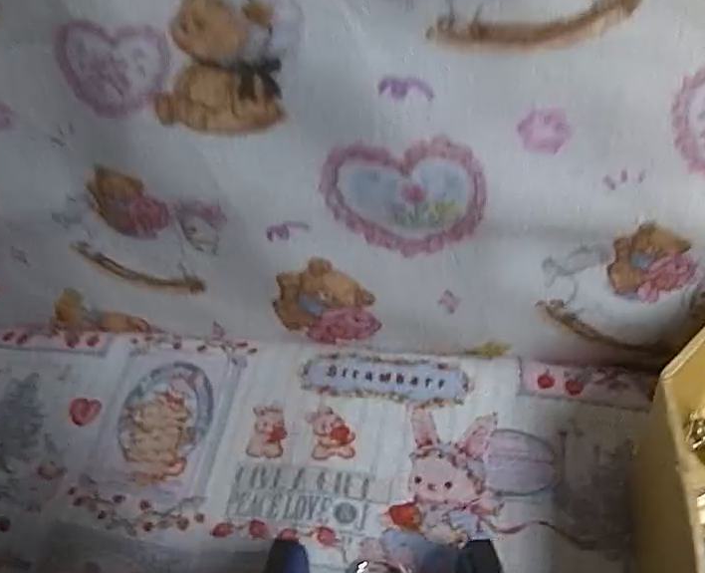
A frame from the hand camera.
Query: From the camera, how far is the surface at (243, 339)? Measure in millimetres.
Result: Its depth is about 181 millimetres.
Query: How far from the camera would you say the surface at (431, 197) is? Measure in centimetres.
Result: It's 13.5 centimetres away.
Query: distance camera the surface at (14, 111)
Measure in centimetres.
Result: I'd say 13.4 centimetres.
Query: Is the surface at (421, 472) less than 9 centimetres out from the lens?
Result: no
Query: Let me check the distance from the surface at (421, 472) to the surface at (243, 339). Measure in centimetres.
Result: The distance is about 7.1 centimetres.
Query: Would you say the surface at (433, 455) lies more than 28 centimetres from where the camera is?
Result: no
